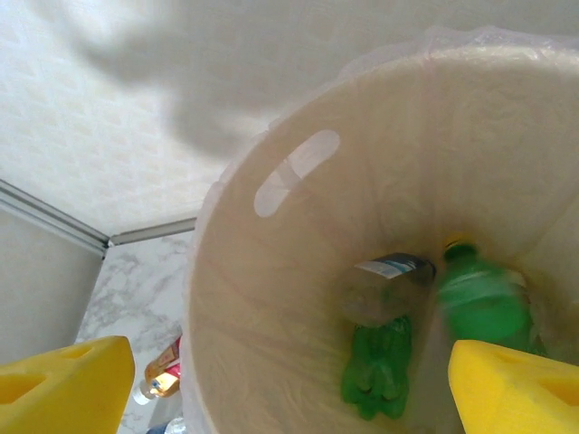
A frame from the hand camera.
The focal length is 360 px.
quick check: the bin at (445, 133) left or right of the tool tip
Reply in plain English.
The bin? right.
What distance along the pointing axis separates the jaws from the bin? (Unit: m) Reply in plain English.
The bin is 0.206 m ahead.
Estimate the distance from the fingertips to the green bottle at (374, 380). (Unit: m) Reply in plain English.
roughly 0.280 m
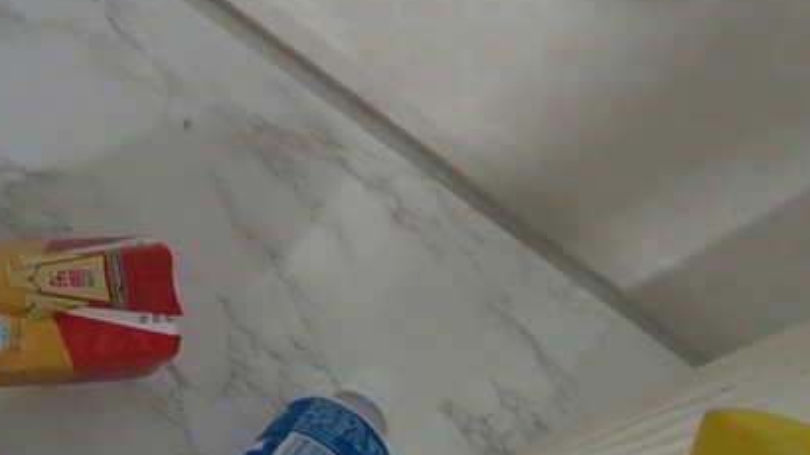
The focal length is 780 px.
quick check: the red-and-orange labelled bottle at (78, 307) left or right of the tool tip
Reply in plain English.
The red-and-orange labelled bottle? left.
What distance along the pointing axis separates the jaws from the red-and-orange labelled bottle? (Unit: m) Reply in plain English.
The red-and-orange labelled bottle is 0.183 m ahead.
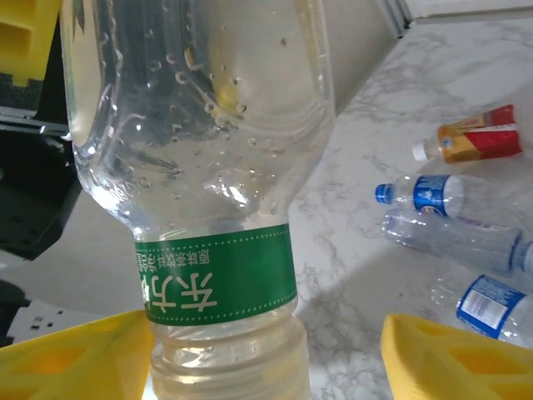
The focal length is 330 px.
quick check: the blue label at (489, 300) left or right of the tool tip
Reply in plain English.
The blue label at (489, 300)? right.
What distance along the pointing axis separates the jaws from the blue label at (489, 300)? (Unit: m) Reply in plain English.
The blue label at (489, 300) is 0.186 m ahead.
